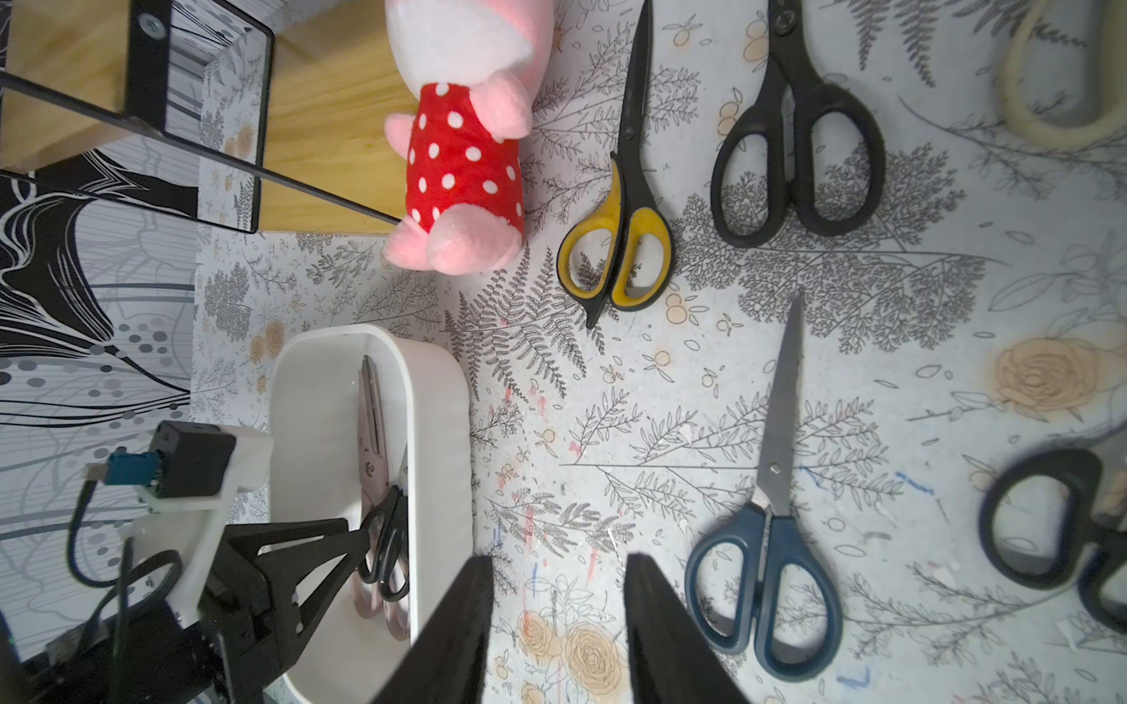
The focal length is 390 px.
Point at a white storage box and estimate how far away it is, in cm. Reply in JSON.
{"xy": [350, 658], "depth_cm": 30.2}
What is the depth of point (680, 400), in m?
0.220
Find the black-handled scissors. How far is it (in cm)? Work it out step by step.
Location: (819, 98)
Edges: (742, 115), (885, 161)
Size in the image = sqrt((885 - 742)^2 + (161 - 115)^2) = 150 px
True size ≈ 6.6 cm
Distance from the camera = focal length * true size / size in the image = 390 * 6.6 / 150 = 17.2 cm
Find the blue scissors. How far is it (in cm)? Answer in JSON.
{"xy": [757, 602], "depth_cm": 19.3}
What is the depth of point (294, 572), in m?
0.242
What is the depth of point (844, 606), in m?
0.181
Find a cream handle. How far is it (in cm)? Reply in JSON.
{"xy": [1023, 121], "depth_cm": 15.5}
